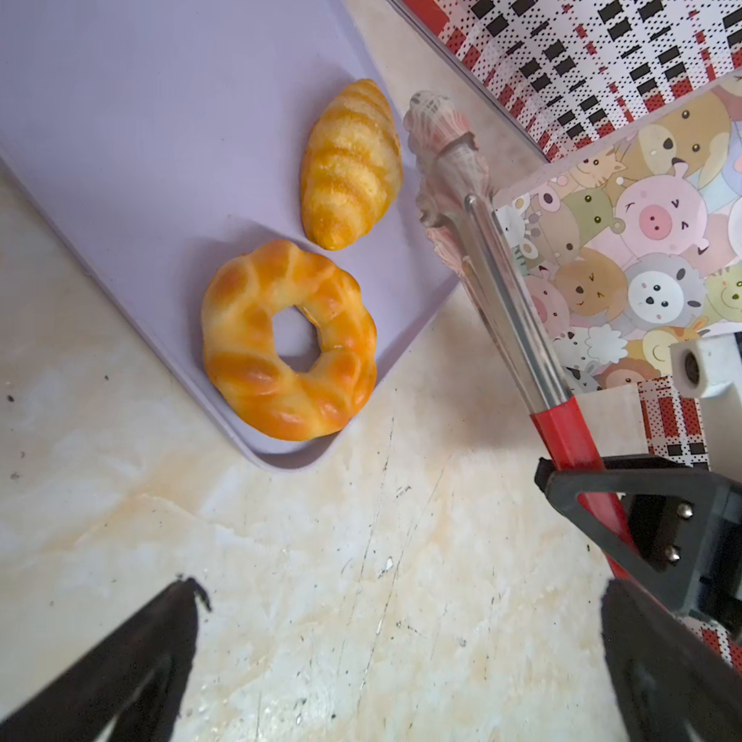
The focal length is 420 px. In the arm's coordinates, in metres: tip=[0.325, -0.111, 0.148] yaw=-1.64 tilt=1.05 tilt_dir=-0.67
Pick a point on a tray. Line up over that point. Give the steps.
Tray: at (146, 109)
Spot straight below the gripper: (180, 566)
Error right in the image ≈ -0.051 m
Error up in the image ≈ 0.205 m
Image right, in the arm's axes = (cos(yaw), sin(yaw)) = (cos(-1.64), sin(-1.64)) = (-0.069, -0.998)
Image up, in the arm's axes = (-sin(yaw), cos(yaw)) = (0.998, -0.069)
Move = error right · image right + error up · image up = -0.051 · (-0.069, -0.998) + 0.205 · (0.998, -0.069) = (0.208, 0.037) m
New position = tip + move = (0.325, -0.111) + (0.208, 0.037) = (0.533, -0.074) m
Length of the move = √(0.208² + 0.037²) = 0.211 m
Lined up before moving (within 0.02 m)? 0.211 ≥ 0.02, so no
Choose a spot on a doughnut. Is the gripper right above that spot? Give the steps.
Doughnut: at (294, 405)
Spot straight below the gripper: (180, 566)
Error right in the image ≈ 0.033 m
Error up in the image ≈ 0.069 m
Image right, in the arm's axes = (cos(yaw), sin(yaw)) = (cos(-1.64), sin(-1.64)) = (-0.069, -0.998)
Image up, in the arm's axes = (-sin(yaw), cos(yaw)) = (0.998, -0.069)
Move = error right · image right + error up · image up = 0.033 · (-0.069, -0.998) + 0.069 · (0.998, -0.069) = (0.067, -0.038) m
New position = tip + move = (0.325, -0.111) + (0.067, -0.038) = (0.392, -0.149) m
Length of the move = √(0.067² + (-0.038)²) = 0.077 m
Lined up (within 0.02 m)? 0.077 ≥ 0.02, so no
